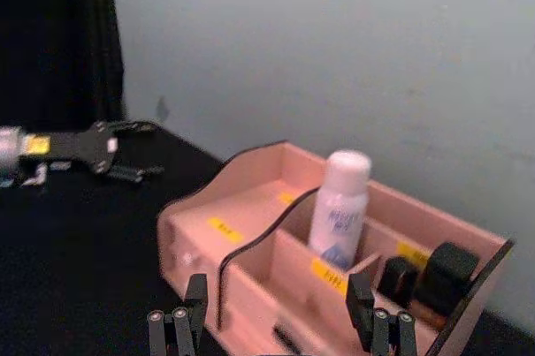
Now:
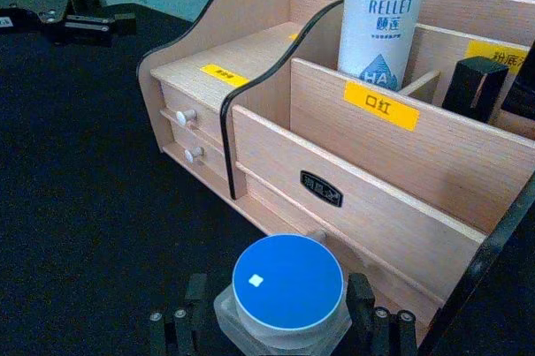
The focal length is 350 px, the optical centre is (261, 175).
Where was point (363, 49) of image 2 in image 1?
[326, 237]
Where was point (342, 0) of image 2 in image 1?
[316, 192]
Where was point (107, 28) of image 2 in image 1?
[139, 179]
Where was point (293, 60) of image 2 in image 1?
[276, 232]
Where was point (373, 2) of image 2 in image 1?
[333, 211]
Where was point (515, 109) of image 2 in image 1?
[420, 301]
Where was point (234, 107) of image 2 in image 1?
[231, 265]
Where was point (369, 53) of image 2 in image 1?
[329, 240]
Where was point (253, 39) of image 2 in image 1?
[249, 195]
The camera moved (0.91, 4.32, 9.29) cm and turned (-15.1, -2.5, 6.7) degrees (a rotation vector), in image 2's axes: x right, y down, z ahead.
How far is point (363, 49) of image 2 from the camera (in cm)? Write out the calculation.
Match in image 1: (326, 237)
Lens distortion: small
Without the rotation = (326, 237) rotated by (15.1, 2.5, -6.7) degrees = (343, 135)
Disparity in y = 135 - 49 = 86 px
Pixels from centre = 135 - 175 = -40 px
Depth = (focal length * move down - pixels from centre * move ahead) / disparity = (350 * 4.32 - (-40) * 9.29) / 86 = (1512 - (-371.6)) / 86 = 1883.6 / 86 = 21.9 cm
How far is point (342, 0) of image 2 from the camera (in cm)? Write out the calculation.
Match in image 1: (316, 192)
Lens distortion: small
Without the rotation = (316, 192) rotated by (15.1, 2.5, -6.7) degrees = (330, 91)
Disparity in y = 91 - 0 = 91 px
Pixels from centre = 91 - 175 = -84 px
Depth = (focal length * move down - pixels from centre * move ahead) / disparity = (350 * 4.32 - (-84) * 9.29) / 91 = (1512 - (-780.36)) / 91 = 2292.36 / 91 = 25.2 cm
